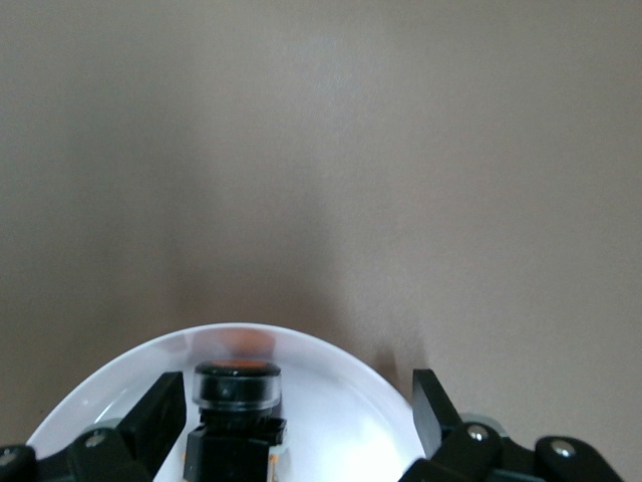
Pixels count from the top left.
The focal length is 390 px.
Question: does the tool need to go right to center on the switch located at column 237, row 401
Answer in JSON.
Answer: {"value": false}

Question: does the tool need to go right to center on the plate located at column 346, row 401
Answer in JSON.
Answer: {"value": true}

